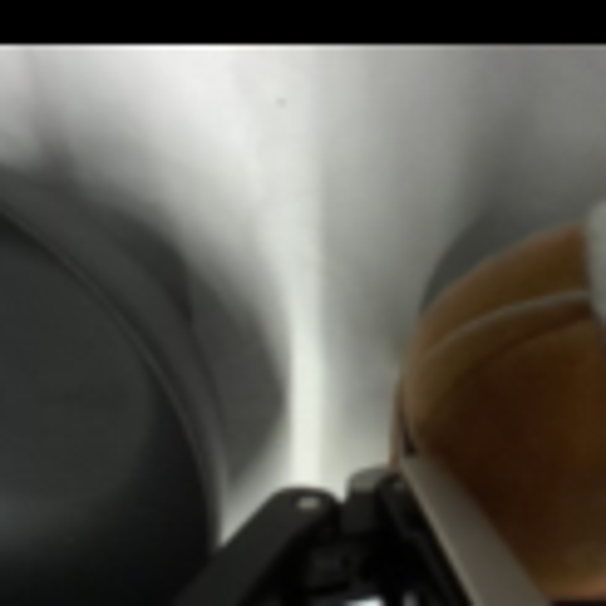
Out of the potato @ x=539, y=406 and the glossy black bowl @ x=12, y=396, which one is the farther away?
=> glossy black bowl
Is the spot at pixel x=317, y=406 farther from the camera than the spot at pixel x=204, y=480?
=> Yes.
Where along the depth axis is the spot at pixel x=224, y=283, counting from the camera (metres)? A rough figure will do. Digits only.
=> 0.18
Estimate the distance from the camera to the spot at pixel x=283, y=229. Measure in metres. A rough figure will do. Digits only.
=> 0.17
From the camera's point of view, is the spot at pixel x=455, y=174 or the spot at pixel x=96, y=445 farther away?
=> spot at pixel x=96, y=445
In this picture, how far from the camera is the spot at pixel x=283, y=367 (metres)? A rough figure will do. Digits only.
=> 0.18
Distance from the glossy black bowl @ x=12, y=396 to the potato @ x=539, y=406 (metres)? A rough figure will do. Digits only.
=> 0.16
